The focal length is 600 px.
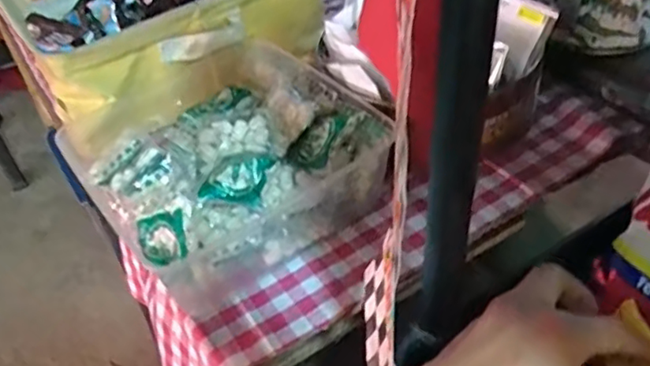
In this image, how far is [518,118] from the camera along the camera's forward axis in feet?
1.552

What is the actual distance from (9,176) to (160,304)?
63.49 inches

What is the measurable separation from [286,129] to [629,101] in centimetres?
29.0

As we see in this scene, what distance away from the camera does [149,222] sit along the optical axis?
39.4cm

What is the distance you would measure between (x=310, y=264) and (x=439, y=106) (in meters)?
0.232

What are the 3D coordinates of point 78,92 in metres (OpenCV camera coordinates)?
(-0.206, -0.076, 0.500)

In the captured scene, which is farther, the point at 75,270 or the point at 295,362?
the point at 75,270

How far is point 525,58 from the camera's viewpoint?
1.499ft

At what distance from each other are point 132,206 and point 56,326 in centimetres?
107.7

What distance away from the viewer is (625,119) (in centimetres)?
49.0

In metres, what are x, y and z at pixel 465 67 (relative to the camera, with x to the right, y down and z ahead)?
(0.048, -0.040, 0.204)

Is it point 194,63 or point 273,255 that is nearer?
point 273,255

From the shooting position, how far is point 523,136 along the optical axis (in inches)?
19.26

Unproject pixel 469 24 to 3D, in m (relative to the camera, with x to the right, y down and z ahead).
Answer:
(0.047, -0.052, 0.195)

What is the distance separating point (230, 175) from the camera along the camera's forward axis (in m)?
0.398

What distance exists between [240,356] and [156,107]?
262mm

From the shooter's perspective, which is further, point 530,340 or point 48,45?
point 48,45

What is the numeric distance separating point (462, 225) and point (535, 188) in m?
0.223

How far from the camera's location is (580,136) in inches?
19.01

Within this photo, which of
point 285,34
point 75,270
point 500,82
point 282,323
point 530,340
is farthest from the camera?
point 75,270

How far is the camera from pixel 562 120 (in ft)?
1.639

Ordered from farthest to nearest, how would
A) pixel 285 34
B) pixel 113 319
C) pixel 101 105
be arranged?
1. pixel 113 319
2. pixel 285 34
3. pixel 101 105

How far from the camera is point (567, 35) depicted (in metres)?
0.507
